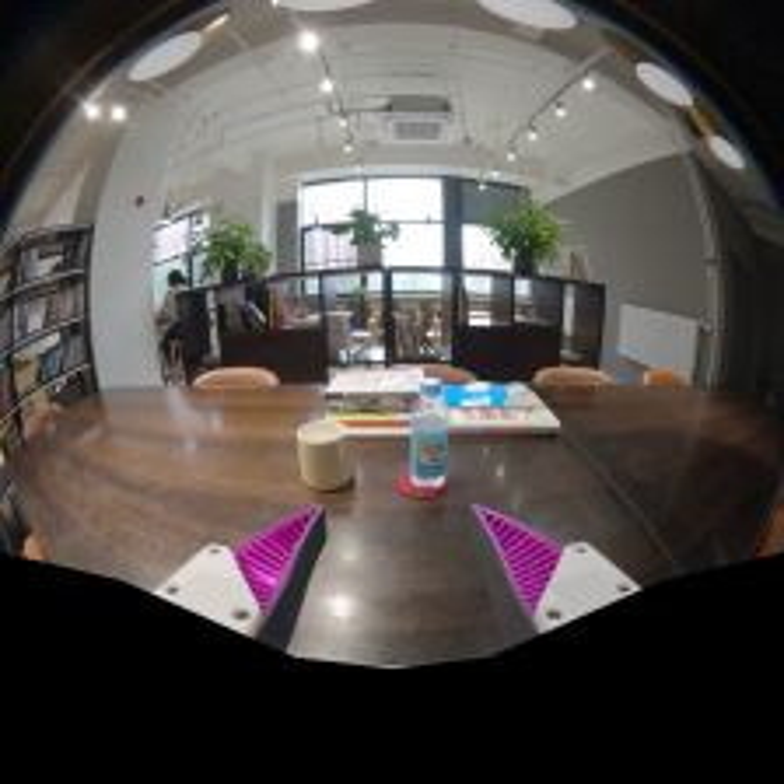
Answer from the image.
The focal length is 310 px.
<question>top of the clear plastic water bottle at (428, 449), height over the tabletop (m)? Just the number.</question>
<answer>0.160</answer>
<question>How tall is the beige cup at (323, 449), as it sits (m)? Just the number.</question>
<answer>0.088</answer>
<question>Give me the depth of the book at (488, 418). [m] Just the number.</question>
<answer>0.664</answer>
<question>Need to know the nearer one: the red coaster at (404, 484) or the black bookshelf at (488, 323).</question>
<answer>red coaster</answer>
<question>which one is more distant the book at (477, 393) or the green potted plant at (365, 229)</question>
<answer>green potted plant</answer>
